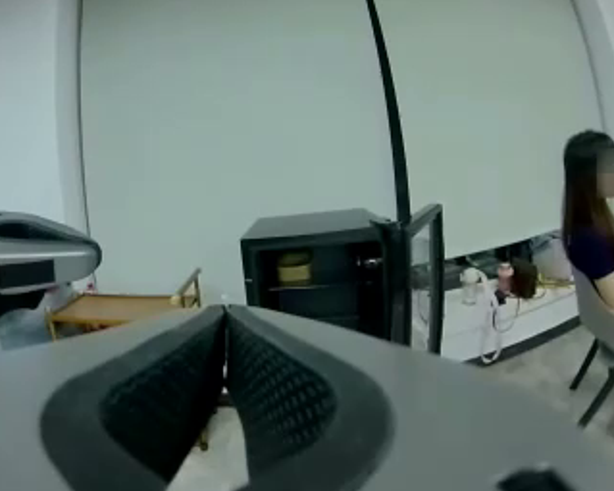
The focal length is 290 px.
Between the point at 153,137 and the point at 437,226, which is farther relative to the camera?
the point at 153,137

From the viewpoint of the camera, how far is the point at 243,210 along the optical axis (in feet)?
4.945

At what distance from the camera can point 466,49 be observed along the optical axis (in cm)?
144.3

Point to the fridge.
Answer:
(322,253)

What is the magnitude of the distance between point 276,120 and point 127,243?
1.087m

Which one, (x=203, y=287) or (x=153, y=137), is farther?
(x=203, y=287)

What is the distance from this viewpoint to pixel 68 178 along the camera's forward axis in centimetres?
121.8

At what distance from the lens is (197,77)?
4.266ft

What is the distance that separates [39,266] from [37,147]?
1.661 m

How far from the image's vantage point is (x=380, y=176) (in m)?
1.578

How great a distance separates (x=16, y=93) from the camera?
986 millimetres

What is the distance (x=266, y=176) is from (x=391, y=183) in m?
0.682

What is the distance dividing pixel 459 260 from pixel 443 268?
77.3 cm

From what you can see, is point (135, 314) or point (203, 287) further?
point (203, 287)

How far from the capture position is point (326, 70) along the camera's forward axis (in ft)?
4.564

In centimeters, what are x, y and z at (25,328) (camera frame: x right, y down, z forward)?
(-116.7, 45.4, 92.6)

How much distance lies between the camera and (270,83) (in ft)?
4.483

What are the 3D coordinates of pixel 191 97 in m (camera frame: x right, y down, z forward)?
(-0.596, -0.780, 1.322)
